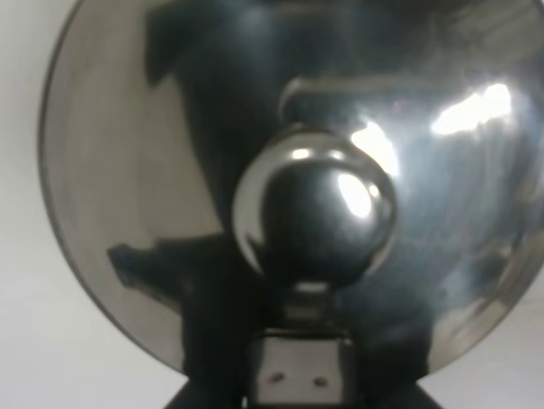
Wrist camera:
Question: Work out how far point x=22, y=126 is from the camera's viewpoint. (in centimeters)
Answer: 30.1 cm

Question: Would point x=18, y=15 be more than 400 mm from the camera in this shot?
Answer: nope

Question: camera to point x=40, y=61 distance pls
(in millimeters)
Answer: 277 mm

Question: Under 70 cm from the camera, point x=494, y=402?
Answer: yep

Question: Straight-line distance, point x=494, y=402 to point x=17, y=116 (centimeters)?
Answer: 30.4 cm

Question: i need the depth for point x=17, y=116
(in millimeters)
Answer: 299 mm

